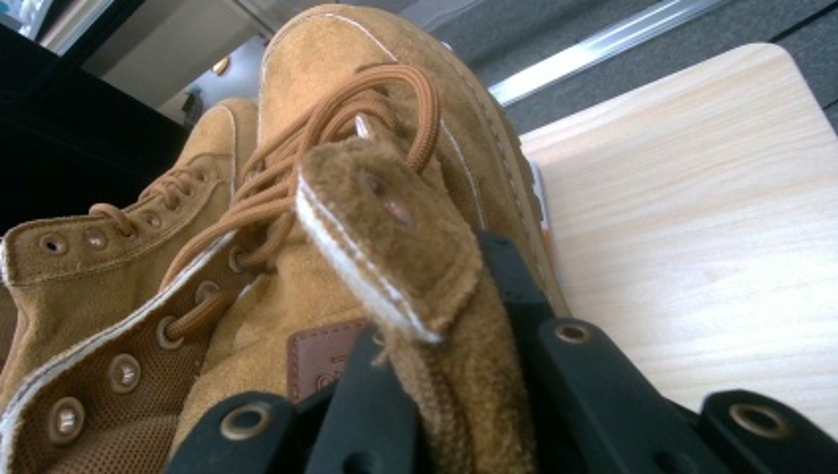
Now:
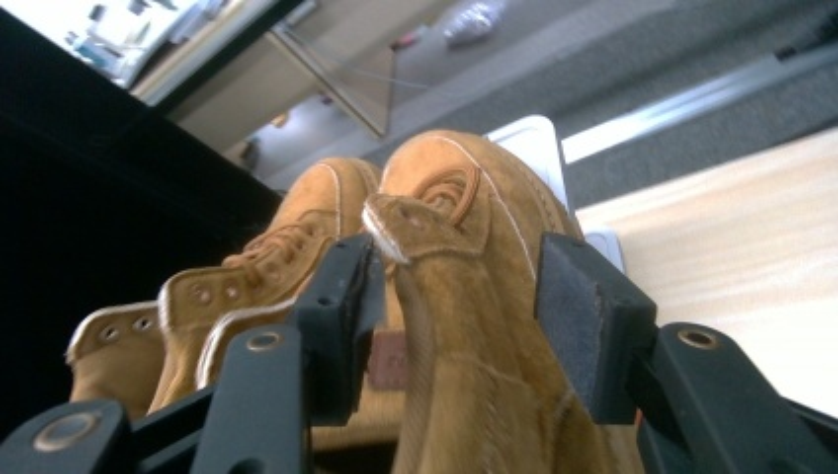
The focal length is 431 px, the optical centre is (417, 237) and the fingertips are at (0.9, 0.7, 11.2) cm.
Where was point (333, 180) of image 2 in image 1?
[229, 122]
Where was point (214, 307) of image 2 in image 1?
[71, 257]
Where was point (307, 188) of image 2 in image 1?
[203, 132]
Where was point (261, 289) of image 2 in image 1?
[137, 237]
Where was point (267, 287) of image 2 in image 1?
[144, 234]
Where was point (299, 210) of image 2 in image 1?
[192, 155]
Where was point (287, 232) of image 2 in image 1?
[173, 177]
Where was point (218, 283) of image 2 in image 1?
[76, 233]
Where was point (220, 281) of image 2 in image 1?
[79, 230]
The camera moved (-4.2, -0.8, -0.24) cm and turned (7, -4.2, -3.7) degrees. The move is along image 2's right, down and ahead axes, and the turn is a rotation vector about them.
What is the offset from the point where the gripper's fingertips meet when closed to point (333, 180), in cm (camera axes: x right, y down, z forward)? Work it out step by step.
Same point in image 1: (229, 122)
Lens distortion: small
Corrected for the turn = (229, 122) rotated by (-7, 4.2, 3.7) degrees = (275, 169)
Parallax in x = 275 - 333 = -58 px
Pixels from centre = 275 - 417 = -142 px
Depth = (focal length * move right - pixels from centre * move ahead) / parallax = (431 * (-4.2) - (-142) * (-0.24)) / (-58) = (-1810.2 - 34.08) / (-58) = -1844.28 / (-58) = 31.8 cm
Right of the camera = (x - centre x) * depth / focal length = (333 - 417) * 31.8 / 431 = -6.2 cm
Down from the camera = (y - centre y) * depth / focal length = (180 - 237) * 31.8 / 431 = -4.2 cm
From the fingertips = (right, down, depth) - fingertips = (-6.2, -4.2, 31.8) - (0.9, 0.7, 11.2) = (-7.1, -4.9, 20.6) cm
Between the fingers? no
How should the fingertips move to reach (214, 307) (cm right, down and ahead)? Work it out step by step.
Same point in image 1: (71, 257)
Lens distortion: small
Corrected for the turn = (71, 257) rotated by (-7, 4.2, 3.7) degrees = (115, 287)
Parallax in x = 115 - 214 = -99 px
Pixels from centre = 115 - 417 = -302 px
Depth = (focal length * move right - pixels from centre * move ahead) / parallax = (431 * (-4.2) - (-302) * (-0.24)) / (-99) = (-1810.2 - 72.48) / (-99) = -1882.68 / (-99) = 19.0 cm
Right of the camera = (x - centre x) * depth / focal length = (214 - 417) * 19.0 / 431 = -8.9 cm
Down from the camera = (y - centre y) * depth / focal length = (307 - 237) * 19.0 / 431 = 3.1 cm
From the fingertips = (right, down, depth) - fingertips = (-8.9, 3.1, 19.0) - (0.9, 0.7, 11.2) = (-9.8, 2.4, 7.8) cm
Between the fingers? no
